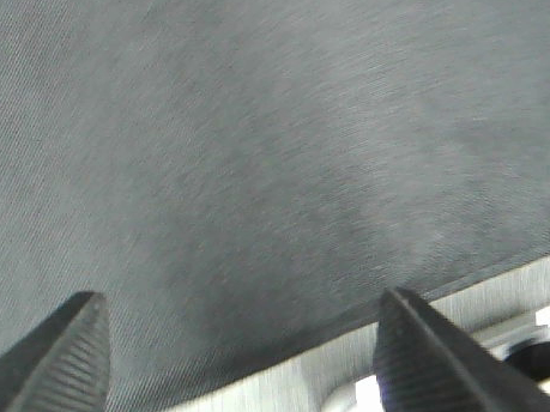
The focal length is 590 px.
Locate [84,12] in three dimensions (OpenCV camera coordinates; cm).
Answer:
(-11.2, -11.4, 33.9)

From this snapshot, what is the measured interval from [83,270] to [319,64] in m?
0.175

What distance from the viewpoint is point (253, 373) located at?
0.308 metres

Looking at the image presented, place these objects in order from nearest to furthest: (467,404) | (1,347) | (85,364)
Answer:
1. (467,404)
2. (85,364)
3. (1,347)

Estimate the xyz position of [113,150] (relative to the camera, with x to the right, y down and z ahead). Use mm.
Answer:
(-91, -31, 326)

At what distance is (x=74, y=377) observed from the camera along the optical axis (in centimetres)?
9.8

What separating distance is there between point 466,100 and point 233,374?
0.197 metres

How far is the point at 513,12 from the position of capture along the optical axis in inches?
13.67

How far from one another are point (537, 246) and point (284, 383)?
151mm

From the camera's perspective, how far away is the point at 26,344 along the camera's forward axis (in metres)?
0.093

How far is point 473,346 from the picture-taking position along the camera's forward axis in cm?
9.7

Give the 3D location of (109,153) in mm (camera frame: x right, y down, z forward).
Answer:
(-93, -29, 326)

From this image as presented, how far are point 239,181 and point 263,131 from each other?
0.032m

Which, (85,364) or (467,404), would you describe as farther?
(85,364)

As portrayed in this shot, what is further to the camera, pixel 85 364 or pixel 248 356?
pixel 248 356

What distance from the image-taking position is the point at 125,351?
1.011ft

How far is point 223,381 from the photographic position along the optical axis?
1.008 ft

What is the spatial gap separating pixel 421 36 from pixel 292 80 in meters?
0.079

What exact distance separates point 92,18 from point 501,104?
9.40 inches

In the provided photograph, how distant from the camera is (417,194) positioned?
32.8 cm

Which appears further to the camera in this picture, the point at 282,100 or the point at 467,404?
the point at 282,100

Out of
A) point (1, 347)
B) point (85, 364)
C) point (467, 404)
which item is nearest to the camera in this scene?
point (467, 404)

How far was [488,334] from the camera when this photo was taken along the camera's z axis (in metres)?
0.316
